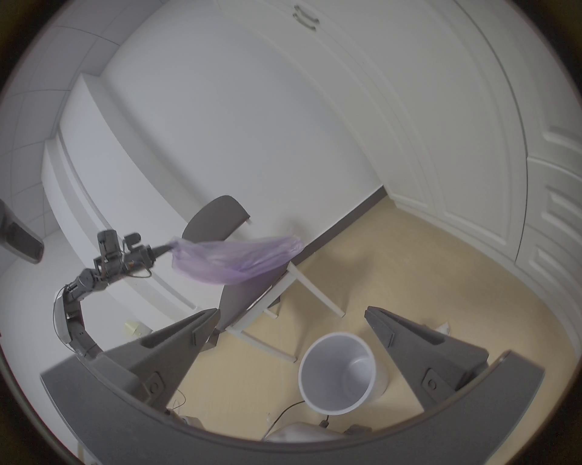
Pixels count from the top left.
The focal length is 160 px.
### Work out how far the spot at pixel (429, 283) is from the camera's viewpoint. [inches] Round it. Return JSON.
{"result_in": 19}

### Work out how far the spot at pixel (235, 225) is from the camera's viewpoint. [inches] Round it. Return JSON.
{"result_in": 31}

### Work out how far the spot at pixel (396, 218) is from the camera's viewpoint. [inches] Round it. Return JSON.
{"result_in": 34}

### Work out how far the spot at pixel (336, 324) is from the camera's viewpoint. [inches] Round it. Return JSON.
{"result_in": 26}

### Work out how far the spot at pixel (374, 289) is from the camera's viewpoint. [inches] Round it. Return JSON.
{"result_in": 26}

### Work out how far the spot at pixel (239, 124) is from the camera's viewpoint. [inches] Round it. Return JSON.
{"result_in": 34}

